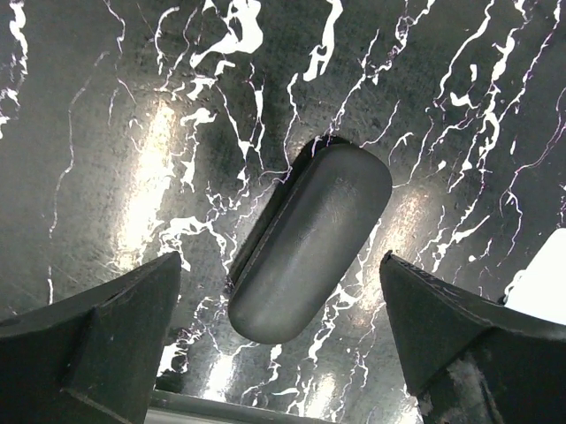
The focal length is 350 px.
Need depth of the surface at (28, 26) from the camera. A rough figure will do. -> About 8 inches.
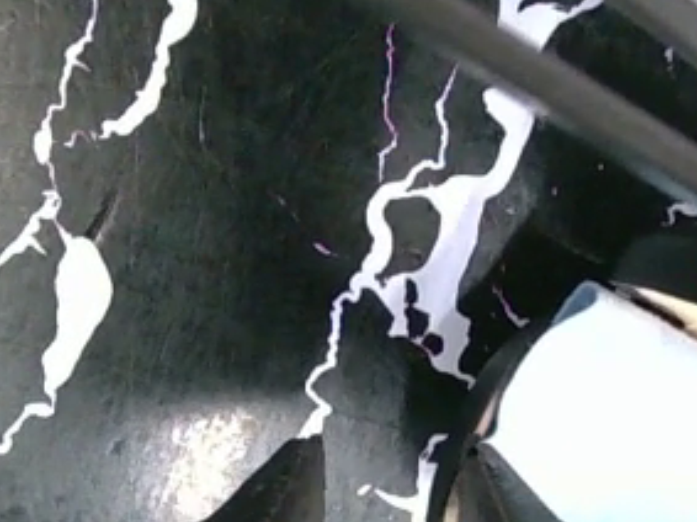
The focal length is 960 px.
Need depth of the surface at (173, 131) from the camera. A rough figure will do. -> About 6 inches.
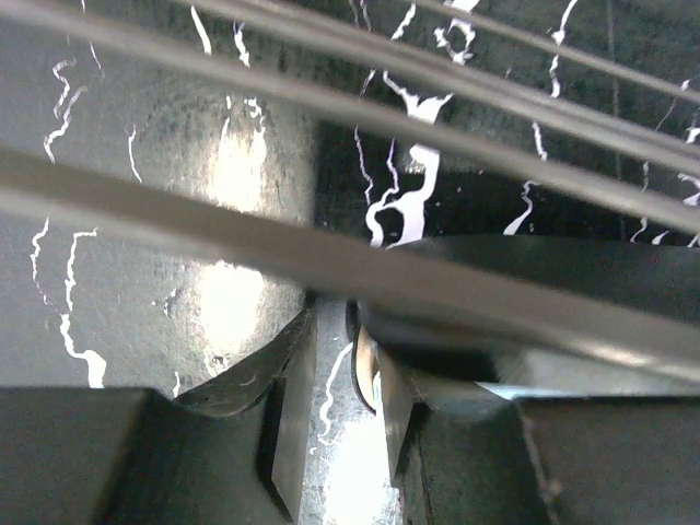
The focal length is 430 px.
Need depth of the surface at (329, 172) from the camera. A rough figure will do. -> About 5 inches.
